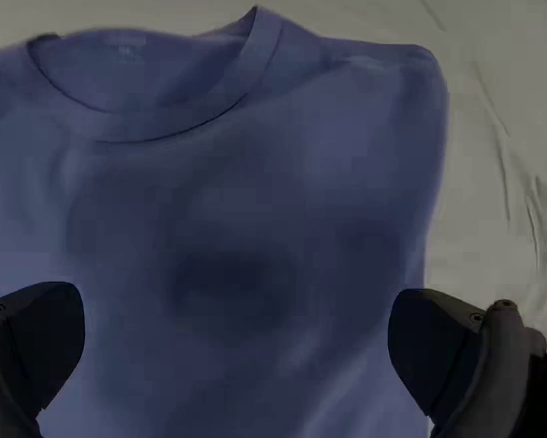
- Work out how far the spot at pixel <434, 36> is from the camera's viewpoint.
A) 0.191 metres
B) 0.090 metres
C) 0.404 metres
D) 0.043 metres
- A
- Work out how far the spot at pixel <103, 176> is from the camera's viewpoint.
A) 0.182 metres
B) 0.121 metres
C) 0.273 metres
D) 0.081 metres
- B
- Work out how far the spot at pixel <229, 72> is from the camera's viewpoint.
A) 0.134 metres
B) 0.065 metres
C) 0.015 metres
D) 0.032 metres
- A
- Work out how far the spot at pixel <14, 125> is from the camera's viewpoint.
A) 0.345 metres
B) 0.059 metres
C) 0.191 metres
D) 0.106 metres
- D
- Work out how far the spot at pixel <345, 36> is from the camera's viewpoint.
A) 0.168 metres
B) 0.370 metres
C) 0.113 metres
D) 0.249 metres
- A
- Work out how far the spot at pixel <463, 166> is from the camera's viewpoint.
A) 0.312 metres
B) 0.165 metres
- B
